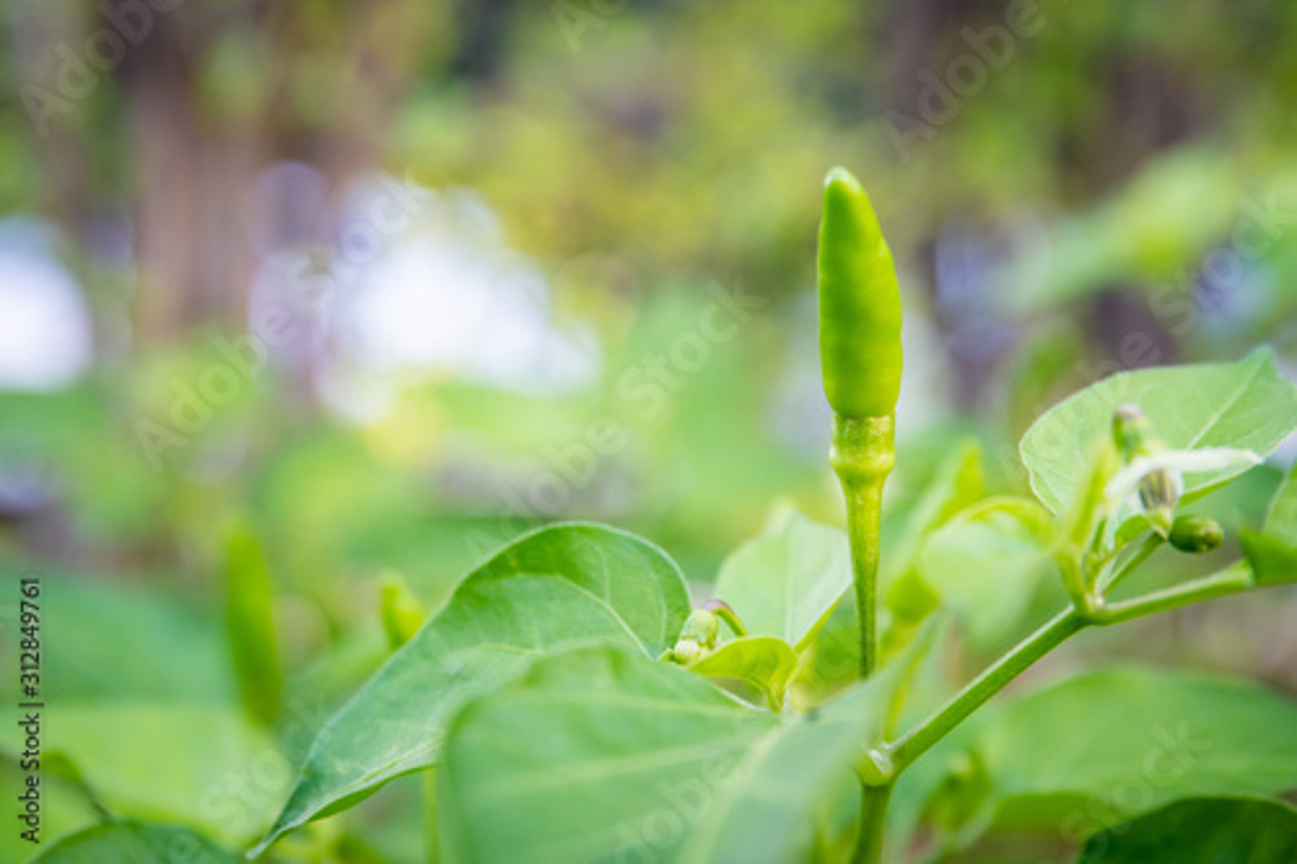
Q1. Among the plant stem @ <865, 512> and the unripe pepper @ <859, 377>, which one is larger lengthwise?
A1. the unripe pepper

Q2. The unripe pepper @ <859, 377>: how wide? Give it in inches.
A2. around 0.3 inches

